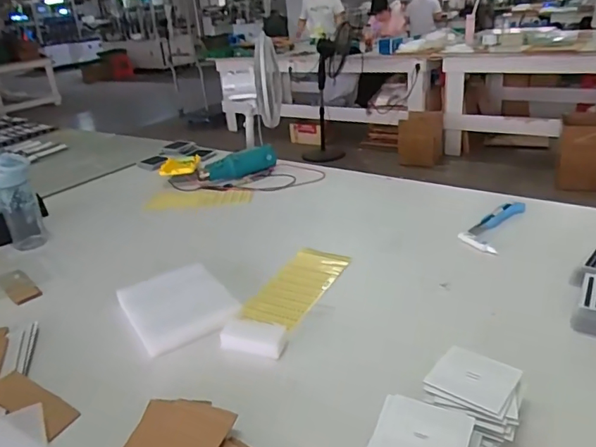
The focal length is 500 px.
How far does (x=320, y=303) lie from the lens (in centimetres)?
86.4

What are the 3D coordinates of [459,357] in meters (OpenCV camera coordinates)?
(0.203, 0.169, 0.638)

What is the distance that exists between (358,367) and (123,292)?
0.440 metres

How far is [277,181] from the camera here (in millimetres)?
1425

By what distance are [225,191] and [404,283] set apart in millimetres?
625

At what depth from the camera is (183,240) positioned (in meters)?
1.293

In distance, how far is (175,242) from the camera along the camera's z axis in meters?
1.284

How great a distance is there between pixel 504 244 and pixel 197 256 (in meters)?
0.710

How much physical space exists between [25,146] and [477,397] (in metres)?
2.028

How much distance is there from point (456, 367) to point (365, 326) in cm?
19.3

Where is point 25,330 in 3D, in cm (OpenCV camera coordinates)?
(-45.9, 18.0, 82.5)

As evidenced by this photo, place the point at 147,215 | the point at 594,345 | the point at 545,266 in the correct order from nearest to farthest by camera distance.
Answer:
the point at 594,345
the point at 545,266
the point at 147,215

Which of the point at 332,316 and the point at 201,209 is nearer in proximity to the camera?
the point at 332,316

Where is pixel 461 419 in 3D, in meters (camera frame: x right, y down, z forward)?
(0.179, 0.214, 0.557)

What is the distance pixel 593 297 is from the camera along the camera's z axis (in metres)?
0.735

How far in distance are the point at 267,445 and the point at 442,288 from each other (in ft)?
1.405

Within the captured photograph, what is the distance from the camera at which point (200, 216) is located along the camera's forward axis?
1292 mm

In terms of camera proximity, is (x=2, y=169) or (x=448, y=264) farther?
(x=2, y=169)

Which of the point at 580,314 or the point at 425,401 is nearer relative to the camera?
the point at 425,401

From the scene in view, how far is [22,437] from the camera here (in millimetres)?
584

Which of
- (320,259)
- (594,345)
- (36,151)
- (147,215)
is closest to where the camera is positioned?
(594,345)

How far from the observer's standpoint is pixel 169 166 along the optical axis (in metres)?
1.440

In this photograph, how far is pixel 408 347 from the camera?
749mm
